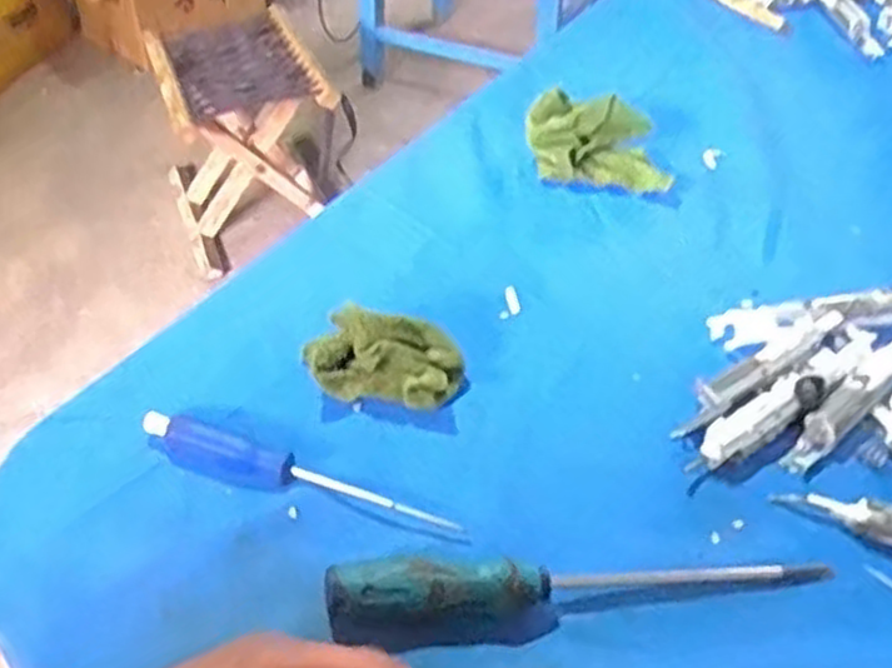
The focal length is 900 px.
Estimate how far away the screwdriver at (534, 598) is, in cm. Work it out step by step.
Edge pixels: (322, 579), (830, 575)
Real span across the view ≈ 24.9 cm
Span in the image = √((830 − 322)² + (579 − 575)²) = 508 px
Depth = focal length × real span ÷ span in the image = 900 × 24.9 ÷ 508 = 44.1 cm
